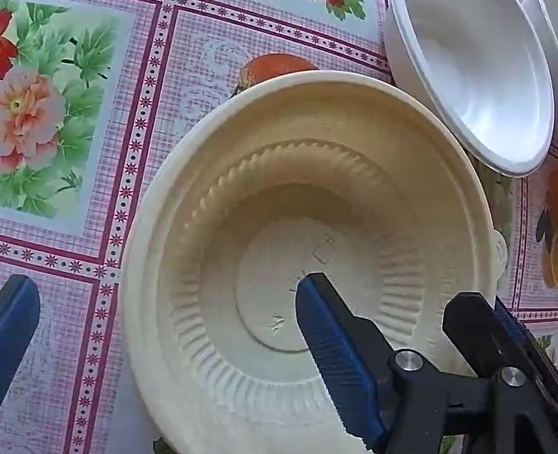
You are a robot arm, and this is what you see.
How far would I have to move to get from the cream bowl located at (239, 200) to the spot at pixel (447, 161) in a straight line, in centimeters? No need to be exact. Digits only.
9
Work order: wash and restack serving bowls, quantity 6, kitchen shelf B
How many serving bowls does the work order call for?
6 bowls
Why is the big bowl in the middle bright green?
The big bowl in the middle is actually cream, not green.
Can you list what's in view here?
Cream bowl, white bowl, patterned tablecloth, dark gripper
What depth would a depth sensor at the camera report for the cream bowl located at (239, 200), in centimeters? No need to be exact. Digits only.
16
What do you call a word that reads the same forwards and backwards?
A word that reads the same in both directions is called a palindrome.
So how far away from us is the spot at pixel (27, 100) in this picture, in centimeters? No need to be exact. Digits only.
13
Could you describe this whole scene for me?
A large, empty cream bowl with a ridged inside sits on a tablecloth printed with flowers and leaves. Part of a white bowl shows at the upper right. Dark gripper parts reach in from the lower right, with one finger over the cream bowl.
